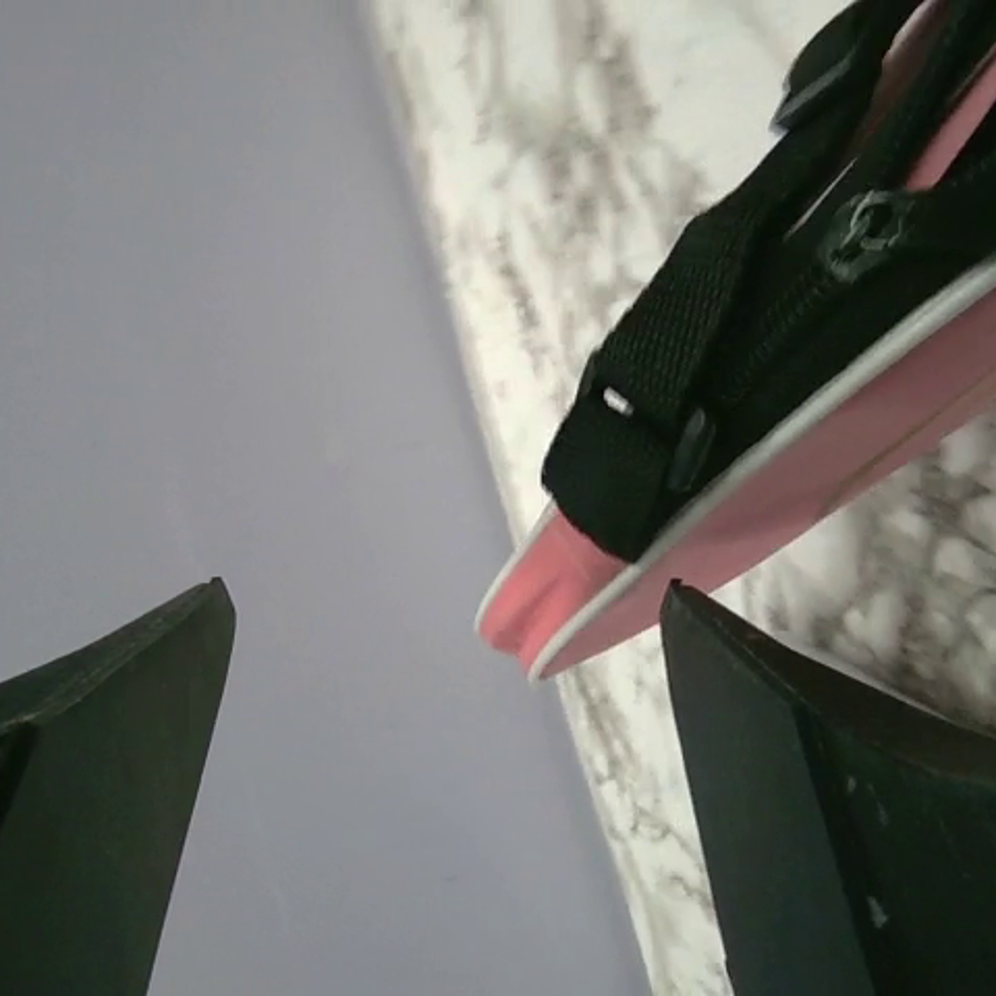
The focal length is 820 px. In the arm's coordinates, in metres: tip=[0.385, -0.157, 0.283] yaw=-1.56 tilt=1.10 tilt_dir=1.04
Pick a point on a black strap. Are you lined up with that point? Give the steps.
Black strap: at (648, 447)
Where the gripper would land if lowered vertically: (678, 541)
Offset right in the image ≈ -0.004 m
Offset up in the image ≈ 0.022 m
Image right, in the arm's axes = (cos(yaw), sin(yaw)) = (cos(-1.56), sin(-1.56)) = (0.011, -1.000)
Image up, in the arm's axes = (-sin(yaw), cos(yaw)) = (1.000, 0.011)
Move = offset right × image right + offset up × image up = -0.004 × (0.011, -1.000) + 0.022 × (1.000, 0.011) = (0.022, 0.004) m
Goal = tip + move = (0.385, -0.157) + (0.022, 0.004) = (0.407, -0.153) m
Distance to move = √(0.022² + 0.004²) = 0.022 m
Lined up (within 0.02 m)? 0.022 ≥ 0.02, so no
